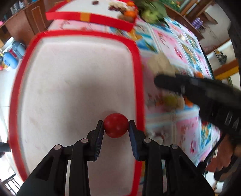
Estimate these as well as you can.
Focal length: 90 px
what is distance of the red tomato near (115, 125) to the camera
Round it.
Along the camera's viewing axis, the red tomato near (115, 125) is 4 inches out.
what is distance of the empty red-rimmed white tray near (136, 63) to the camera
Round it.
Along the camera's viewing axis, the empty red-rimmed white tray near (136, 63) is 6 inches out.
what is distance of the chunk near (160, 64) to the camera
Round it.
Along the camera's viewing axis, the chunk near (160, 64) is 4 inches out.
